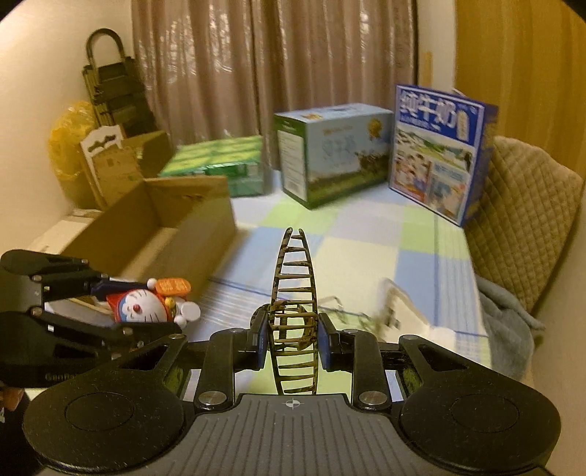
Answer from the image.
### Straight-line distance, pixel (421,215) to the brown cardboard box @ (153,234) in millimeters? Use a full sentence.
Measured point to point, pixel (421,215) and the brown cardboard box @ (153,234) are 619 millimetres apart.

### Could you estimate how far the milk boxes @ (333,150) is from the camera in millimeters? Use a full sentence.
The distance between the camera and the milk boxes @ (333,150) comes out to 561 millimetres.

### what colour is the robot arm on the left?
it's black.

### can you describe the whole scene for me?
a black robot arm reaches in from the left over a table with a pastel checked cloth, holding a small colourful toy. there are several boxes on the table, including an open cardboard one, plus a few small items in the middle. behind it are brown curtains, and more black robot parts fill the front of the view.

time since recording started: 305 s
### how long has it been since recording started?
305 seconds

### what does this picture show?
it shows black robot arms at a table with a checked cloth, with cardboard boxes and a few small items on it.

